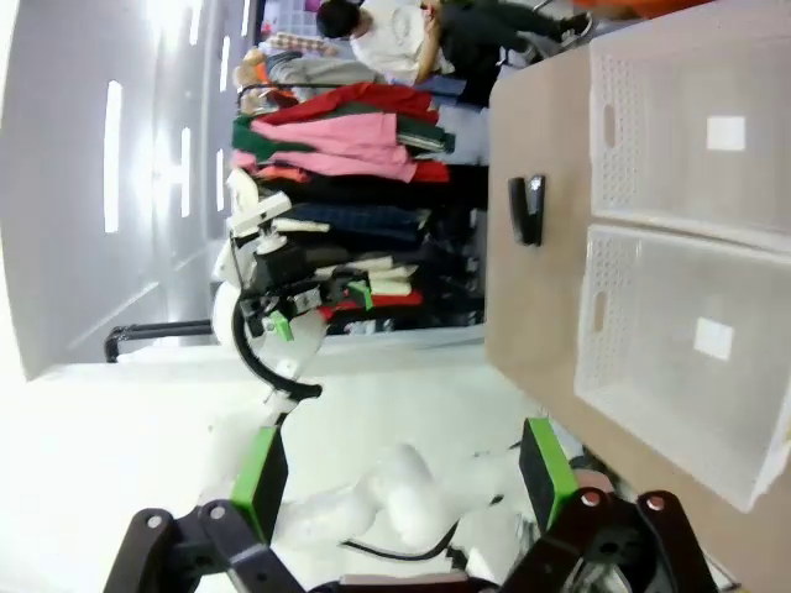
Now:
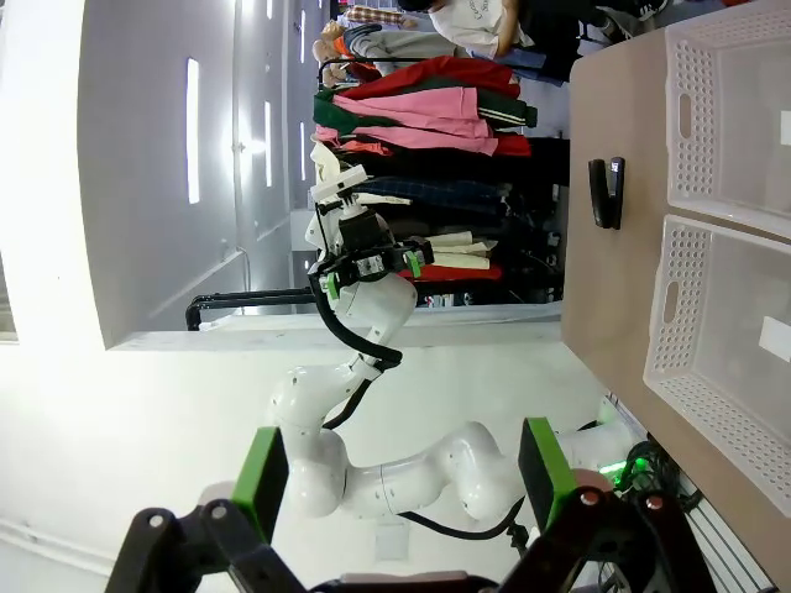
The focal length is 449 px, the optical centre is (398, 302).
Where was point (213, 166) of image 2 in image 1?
[131, 194]
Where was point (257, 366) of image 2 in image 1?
[178, 400]
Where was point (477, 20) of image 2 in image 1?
[399, 46]
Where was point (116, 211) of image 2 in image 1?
[35, 240]
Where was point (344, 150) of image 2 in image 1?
[261, 176]
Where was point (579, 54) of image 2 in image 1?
[498, 80]
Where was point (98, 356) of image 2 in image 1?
[17, 390]
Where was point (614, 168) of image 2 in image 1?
[534, 186]
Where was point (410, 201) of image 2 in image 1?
[328, 228]
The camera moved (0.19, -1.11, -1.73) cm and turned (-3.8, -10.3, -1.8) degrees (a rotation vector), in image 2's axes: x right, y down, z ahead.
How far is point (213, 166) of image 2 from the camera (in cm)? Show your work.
In image 1: (131, 194)
Lens distortion: too large to triangulate
Depth ≈ 334.4 cm
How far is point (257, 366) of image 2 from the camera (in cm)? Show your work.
In image 1: (178, 400)
Lens distortion: too large to triangulate
Depth ≈ 189.7 cm
